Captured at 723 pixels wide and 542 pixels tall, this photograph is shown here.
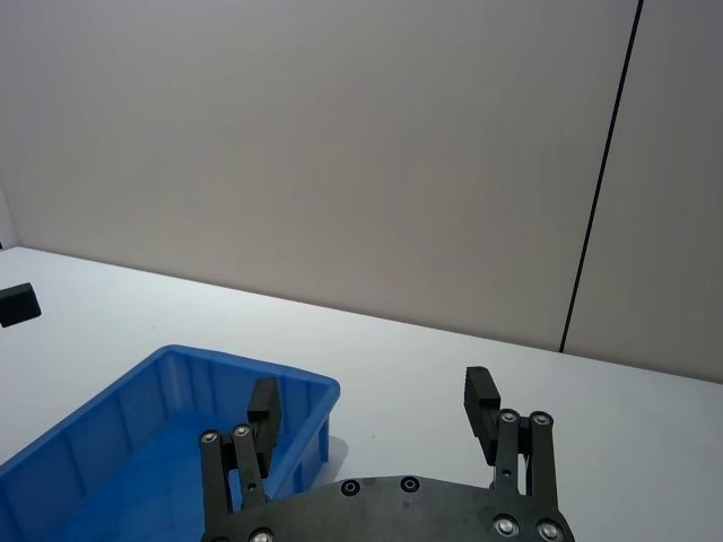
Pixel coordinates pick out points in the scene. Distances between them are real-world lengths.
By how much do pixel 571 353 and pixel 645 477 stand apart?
19.9cm

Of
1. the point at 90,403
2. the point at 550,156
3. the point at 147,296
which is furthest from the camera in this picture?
the point at 147,296

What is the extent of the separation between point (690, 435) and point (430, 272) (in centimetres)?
31.7

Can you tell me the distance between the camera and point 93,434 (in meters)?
0.34

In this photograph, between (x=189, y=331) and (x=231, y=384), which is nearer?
(x=231, y=384)

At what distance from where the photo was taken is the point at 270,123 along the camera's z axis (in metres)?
0.59

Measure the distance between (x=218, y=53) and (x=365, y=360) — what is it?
17.35 inches

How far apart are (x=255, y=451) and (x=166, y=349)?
12.37 inches

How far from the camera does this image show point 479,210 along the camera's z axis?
0.54 metres

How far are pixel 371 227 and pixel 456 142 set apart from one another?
15.4cm

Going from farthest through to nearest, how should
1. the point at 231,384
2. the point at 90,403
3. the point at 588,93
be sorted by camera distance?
1. the point at 588,93
2. the point at 231,384
3. the point at 90,403

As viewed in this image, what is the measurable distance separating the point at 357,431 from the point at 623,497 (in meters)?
0.23

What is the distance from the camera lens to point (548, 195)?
50.1 centimetres

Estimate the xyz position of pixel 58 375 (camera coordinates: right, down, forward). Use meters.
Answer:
(-0.335, 0.115, 0.489)

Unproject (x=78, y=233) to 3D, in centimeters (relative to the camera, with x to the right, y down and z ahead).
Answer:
(-50.8, -7.0, 79.8)

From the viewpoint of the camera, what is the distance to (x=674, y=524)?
333 mm

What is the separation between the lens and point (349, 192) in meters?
0.59

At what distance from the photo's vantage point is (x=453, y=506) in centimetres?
9.9

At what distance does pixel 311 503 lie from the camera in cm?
10.2

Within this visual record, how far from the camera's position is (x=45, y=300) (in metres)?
0.65

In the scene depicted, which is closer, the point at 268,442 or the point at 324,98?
the point at 268,442

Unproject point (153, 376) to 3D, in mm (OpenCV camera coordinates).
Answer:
(-185, 94, 396)

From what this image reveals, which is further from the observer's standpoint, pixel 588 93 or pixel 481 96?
pixel 481 96
